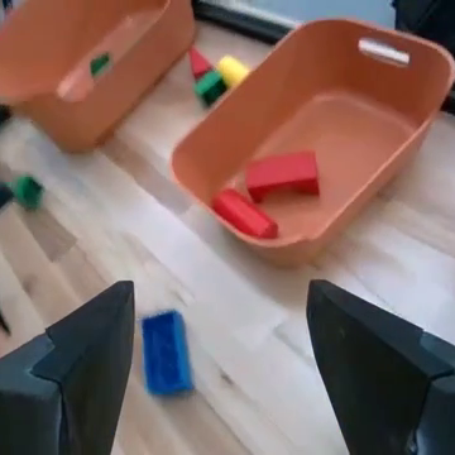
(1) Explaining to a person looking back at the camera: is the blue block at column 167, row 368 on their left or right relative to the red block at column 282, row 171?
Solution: Right.
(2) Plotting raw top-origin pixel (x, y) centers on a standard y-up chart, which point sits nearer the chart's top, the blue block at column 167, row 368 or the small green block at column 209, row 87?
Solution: The blue block.
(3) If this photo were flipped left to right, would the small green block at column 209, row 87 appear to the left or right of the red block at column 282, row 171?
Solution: Right.
